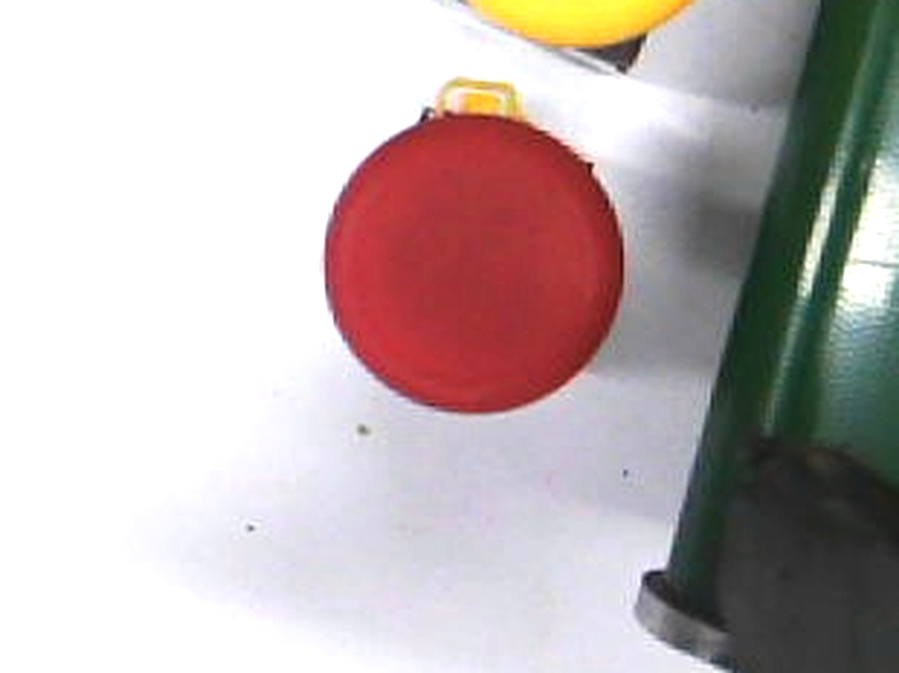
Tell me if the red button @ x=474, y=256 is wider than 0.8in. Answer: yes
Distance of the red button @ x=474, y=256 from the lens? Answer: 7.1in
